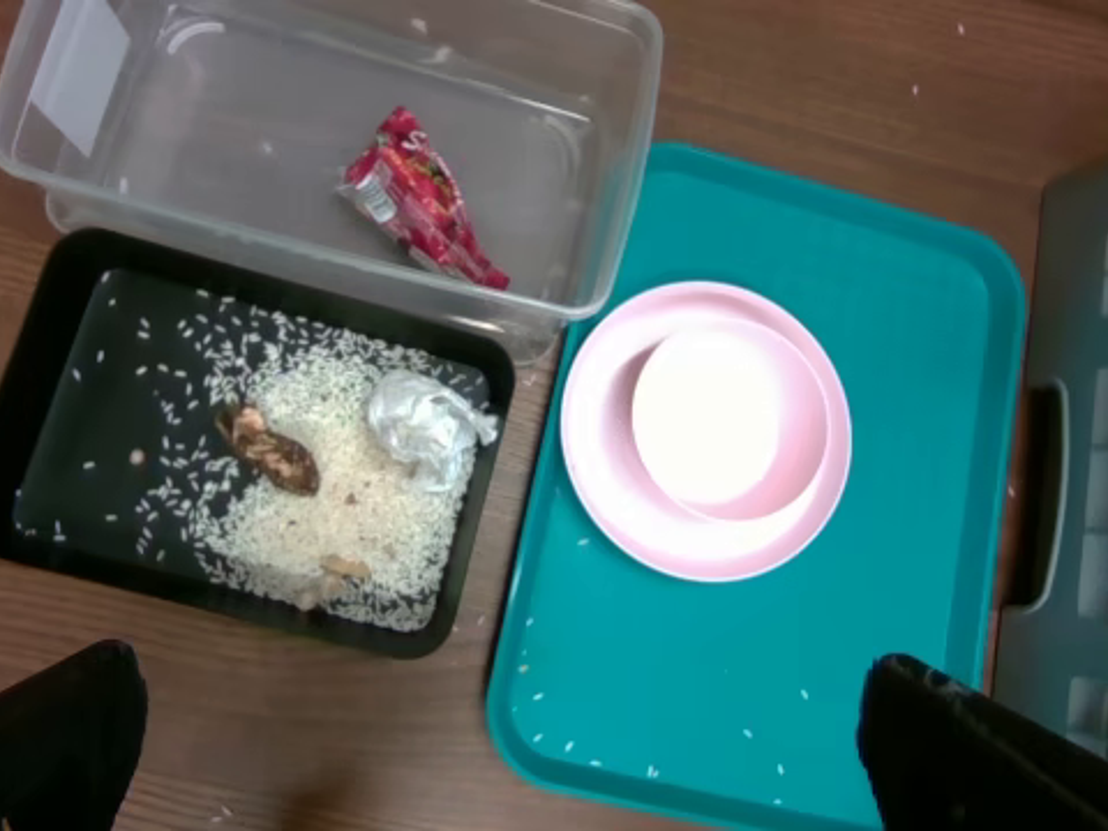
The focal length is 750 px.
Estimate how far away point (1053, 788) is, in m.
0.063
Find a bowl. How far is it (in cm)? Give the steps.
Pixel: (725, 400)
Opposite edges: (730, 324), (730, 520)
Span in pixels = 520 − 324 = 196 px
Real span ≈ 12.3 cm
Depth = focal length × real span ÷ span in pixels = 750 × 12.3 ÷ 196 = 47.1 cm
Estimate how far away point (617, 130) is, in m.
0.433
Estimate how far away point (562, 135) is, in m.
0.497
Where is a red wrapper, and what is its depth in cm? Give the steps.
Pixel: (402, 192)
Opposite edges: (391, 237), (459, 193)
Span in pixels = √((459 − 391)² + (237 − 193)²) = 81 px
Real span ≈ 4.9 cm
Depth = focal length × real span ÷ span in pixels = 750 × 4.9 ÷ 81 = 45.4 cm
